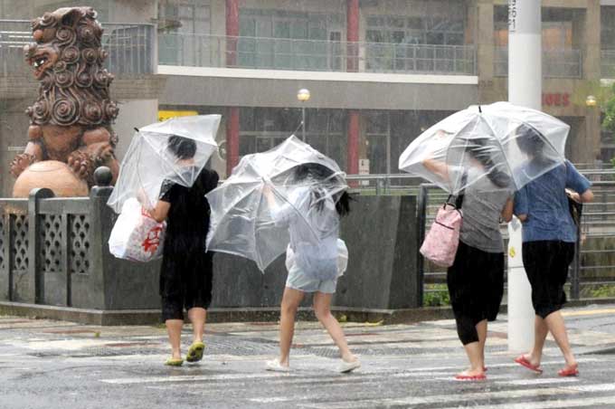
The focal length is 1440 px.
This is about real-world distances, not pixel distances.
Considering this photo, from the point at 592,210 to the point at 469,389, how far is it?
1224 cm

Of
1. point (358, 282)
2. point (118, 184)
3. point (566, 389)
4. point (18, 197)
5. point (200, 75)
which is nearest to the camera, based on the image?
point (566, 389)

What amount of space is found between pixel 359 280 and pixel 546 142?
5.58m

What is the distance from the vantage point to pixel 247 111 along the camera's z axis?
52.9 meters

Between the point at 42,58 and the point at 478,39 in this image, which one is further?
the point at 478,39

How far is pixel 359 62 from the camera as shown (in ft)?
174

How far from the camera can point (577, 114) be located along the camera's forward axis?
56.8 metres

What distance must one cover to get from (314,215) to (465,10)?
46967 mm

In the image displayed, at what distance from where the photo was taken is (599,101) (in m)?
55.3

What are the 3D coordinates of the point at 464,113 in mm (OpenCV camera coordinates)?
(1155, -669, 10633)

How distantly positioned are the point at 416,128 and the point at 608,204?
115ft

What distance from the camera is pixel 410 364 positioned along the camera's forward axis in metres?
11.8

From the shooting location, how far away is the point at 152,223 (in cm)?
1151

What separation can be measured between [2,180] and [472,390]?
30.2m

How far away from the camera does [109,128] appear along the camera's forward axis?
19938mm

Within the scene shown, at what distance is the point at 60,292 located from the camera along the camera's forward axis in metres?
16.1

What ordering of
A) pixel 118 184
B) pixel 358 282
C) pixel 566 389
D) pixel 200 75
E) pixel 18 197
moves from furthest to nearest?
pixel 200 75 → pixel 18 197 → pixel 358 282 → pixel 118 184 → pixel 566 389

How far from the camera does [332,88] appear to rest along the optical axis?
52656 mm

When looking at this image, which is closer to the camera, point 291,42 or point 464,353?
point 464,353

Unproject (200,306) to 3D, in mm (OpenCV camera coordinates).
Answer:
(-851, 808, 11477)

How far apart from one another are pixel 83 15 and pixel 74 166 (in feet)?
6.62

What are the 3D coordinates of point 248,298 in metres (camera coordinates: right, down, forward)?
(-0.65, 1.03, 15.97)
